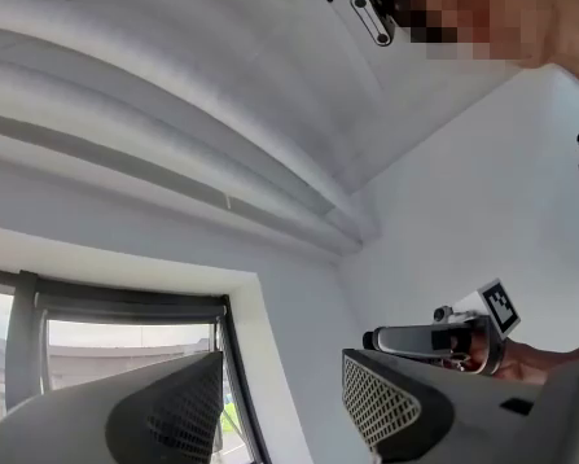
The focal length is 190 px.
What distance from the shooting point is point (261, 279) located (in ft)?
2.89

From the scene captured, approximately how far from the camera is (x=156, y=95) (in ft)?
1.45

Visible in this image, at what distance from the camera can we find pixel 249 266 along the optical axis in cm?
87.5

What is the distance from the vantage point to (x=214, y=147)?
2.137ft

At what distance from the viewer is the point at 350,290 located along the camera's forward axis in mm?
1560

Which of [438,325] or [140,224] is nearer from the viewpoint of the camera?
[438,325]

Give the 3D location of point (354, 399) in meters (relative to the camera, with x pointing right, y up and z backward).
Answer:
(0.032, -0.080, -0.072)

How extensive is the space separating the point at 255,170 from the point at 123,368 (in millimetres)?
987

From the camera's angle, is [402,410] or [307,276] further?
[307,276]

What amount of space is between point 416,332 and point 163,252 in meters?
0.70

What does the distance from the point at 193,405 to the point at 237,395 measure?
0.96 meters

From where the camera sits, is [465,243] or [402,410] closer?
[402,410]

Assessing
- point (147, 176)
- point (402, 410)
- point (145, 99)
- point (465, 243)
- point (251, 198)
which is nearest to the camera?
point (402, 410)

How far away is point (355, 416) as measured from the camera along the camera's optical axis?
68 millimetres

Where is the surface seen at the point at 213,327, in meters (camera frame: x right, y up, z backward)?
(-0.405, -0.496, -0.911)

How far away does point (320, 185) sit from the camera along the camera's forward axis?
0.85 meters

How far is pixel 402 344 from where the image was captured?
148 mm

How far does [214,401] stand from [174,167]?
66.5 centimetres

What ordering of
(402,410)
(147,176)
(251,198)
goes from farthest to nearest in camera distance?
(251,198)
(147,176)
(402,410)

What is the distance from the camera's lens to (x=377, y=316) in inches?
53.16

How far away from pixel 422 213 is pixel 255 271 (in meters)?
1.32

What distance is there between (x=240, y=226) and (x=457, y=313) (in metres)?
0.87

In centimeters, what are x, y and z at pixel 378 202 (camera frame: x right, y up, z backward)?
(77.1, 26.5, -163.0)
